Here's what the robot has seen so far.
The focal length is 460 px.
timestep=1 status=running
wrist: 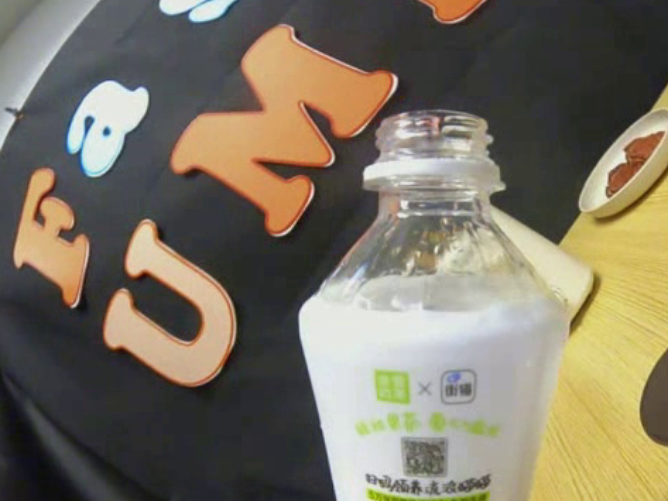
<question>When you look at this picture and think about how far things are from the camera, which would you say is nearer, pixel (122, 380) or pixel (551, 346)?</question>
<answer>Pixel (551, 346) is closer to the camera.</answer>
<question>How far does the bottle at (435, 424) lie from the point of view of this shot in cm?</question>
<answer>It's 7.7 cm away.</answer>
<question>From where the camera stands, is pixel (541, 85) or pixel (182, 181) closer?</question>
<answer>Pixel (541, 85) is nearer.</answer>
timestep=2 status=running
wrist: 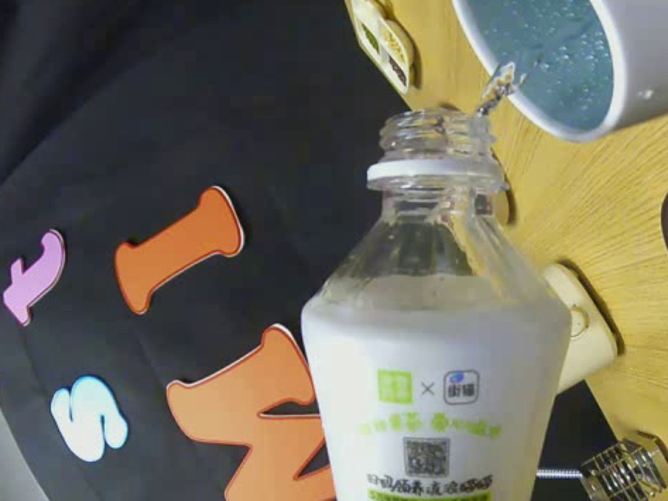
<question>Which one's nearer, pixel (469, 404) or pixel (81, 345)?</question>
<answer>Pixel (469, 404) sits closer.</answer>
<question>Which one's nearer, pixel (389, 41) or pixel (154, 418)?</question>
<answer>Pixel (389, 41) is in front.</answer>
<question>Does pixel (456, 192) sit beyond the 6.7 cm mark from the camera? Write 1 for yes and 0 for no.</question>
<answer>1</answer>
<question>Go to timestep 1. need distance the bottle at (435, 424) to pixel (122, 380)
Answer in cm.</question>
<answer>Roughly 95.9 cm.</answer>
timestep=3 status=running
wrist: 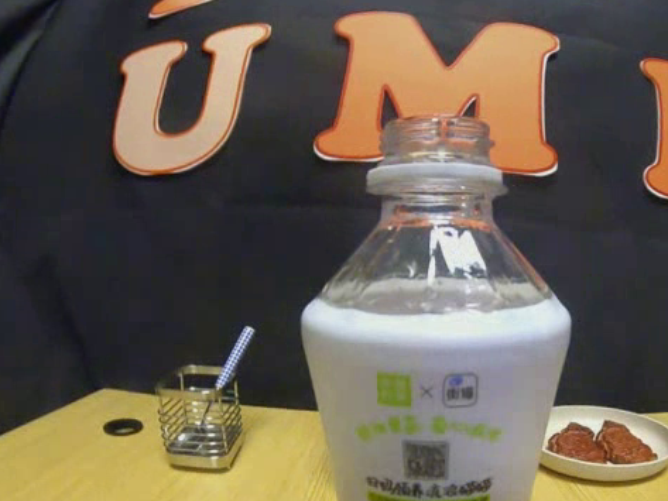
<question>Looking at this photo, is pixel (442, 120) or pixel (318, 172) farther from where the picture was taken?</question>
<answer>Pixel (318, 172) is further.</answer>
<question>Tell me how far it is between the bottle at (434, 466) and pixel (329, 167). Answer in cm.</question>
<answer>Around 58.7 cm, point to point.</answer>
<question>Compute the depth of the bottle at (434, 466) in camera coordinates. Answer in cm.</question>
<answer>Roughly 7.7 cm.</answer>
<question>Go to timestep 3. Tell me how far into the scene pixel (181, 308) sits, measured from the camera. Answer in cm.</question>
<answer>Somewhere near 68.1 cm.</answer>
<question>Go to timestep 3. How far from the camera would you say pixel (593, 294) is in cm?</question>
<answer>The depth is 58.3 cm.</answer>
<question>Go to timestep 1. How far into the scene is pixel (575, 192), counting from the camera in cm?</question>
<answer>66.8 cm, roughly.</answer>
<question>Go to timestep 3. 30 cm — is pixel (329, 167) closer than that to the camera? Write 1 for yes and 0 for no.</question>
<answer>0</answer>
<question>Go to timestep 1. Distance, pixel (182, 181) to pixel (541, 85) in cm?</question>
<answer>~63.8 cm</answer>
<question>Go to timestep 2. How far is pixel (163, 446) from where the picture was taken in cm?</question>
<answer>Around 78.0 cm.</answer>
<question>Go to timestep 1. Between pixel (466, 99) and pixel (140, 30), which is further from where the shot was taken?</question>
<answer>The farther one is pixel (140, 30).</answer>
